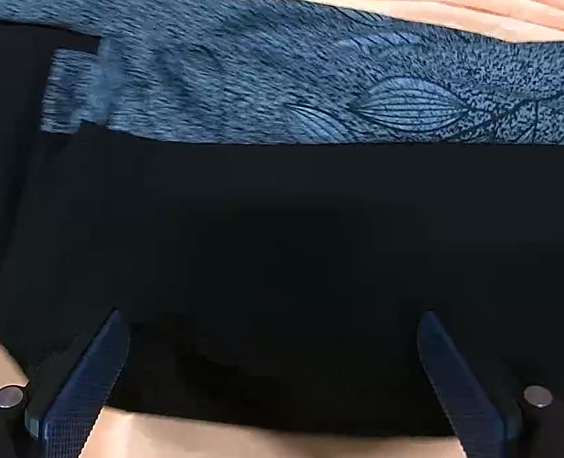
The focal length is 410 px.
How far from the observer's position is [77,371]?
83 millimetres

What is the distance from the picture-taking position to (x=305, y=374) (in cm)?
13.6

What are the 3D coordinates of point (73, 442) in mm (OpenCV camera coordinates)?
(-45, 49, 74)

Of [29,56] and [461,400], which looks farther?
[29,56]

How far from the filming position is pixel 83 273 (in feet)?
0.493

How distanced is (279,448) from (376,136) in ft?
0.428

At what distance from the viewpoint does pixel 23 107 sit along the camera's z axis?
0.557 feet

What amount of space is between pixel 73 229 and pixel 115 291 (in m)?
0.033

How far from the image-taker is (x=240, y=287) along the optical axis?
0.142m

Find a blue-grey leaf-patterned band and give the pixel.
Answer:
[349, 93]

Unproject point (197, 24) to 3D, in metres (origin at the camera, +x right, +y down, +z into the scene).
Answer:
(-0.038, -0.090, 0.164)

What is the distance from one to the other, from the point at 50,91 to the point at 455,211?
7.31 inches

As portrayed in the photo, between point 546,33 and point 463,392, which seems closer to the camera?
point 463,392

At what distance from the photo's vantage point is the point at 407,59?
15.2 centimetres

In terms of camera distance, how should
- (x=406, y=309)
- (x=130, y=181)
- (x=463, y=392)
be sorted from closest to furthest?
1. (x=463, y=392)
2. (x=406, y=309)
3. (x=130, y=181)

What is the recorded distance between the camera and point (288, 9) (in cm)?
16.3

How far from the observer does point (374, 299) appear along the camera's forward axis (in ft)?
0.440

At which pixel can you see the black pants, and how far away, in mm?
[316, 254], 140 mm

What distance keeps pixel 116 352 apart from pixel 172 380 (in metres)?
0.045
